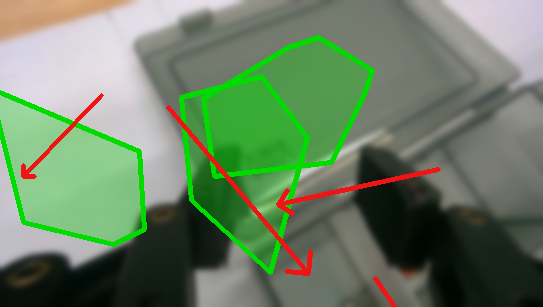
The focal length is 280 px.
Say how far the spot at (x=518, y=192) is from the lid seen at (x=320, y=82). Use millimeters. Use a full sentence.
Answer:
Between the spot at (x=518, y=192) and the lid seen at (x=320, y=82), the distance is 130 millimetres.
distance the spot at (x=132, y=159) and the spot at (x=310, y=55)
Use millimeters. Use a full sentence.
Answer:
Measured point to point, the spot at (x=132, y=159) and the spot at (x=310, y=55) are 132 millimetres apart.
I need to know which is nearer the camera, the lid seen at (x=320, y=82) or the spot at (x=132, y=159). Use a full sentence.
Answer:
Measured from the camera, the closer of the lid seen at (x=320, y=82) and the spot at (x=132, y=159) is the spot at (x=132, y=159).
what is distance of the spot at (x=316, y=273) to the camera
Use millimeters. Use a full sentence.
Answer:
The spot at (x=316, y=273) is at a depth of 152 millimetres.
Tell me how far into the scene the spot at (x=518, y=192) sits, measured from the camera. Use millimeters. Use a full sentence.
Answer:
Along the camera's viewing axis, the spot at (x=518, y=192) is 155 millimetres out.
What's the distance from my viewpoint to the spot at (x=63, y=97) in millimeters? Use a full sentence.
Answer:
From where the picture was taken, the spot at (x=63, y=97) is about 160 millimetres away.
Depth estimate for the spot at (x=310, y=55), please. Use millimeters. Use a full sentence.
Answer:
The distance between the camera and the spot at (x=310, y=55) comes out to 192 millimetres.
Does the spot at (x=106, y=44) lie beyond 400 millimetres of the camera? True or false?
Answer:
False
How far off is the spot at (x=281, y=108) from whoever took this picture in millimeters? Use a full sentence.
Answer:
From the lens, the spot at (x=281, y=108) is about 177 millimetres away.
